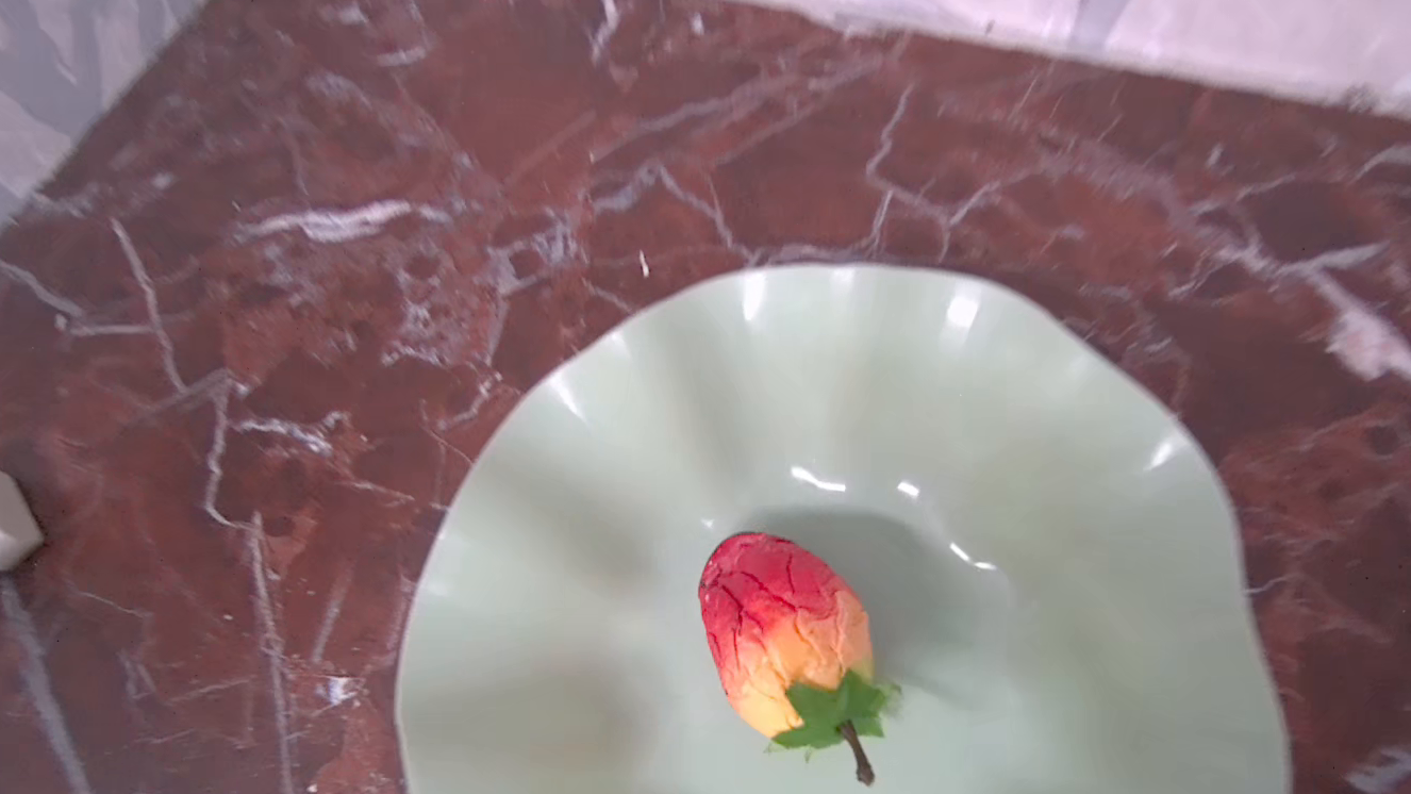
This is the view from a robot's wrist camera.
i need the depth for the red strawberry 202mm.
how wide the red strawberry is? 44mm.
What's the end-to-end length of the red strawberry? 65mm.
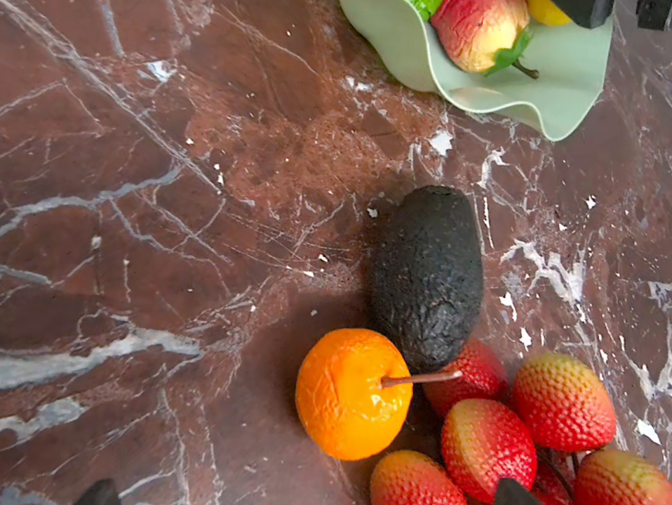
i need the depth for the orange 179mm.
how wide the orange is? 47mm.
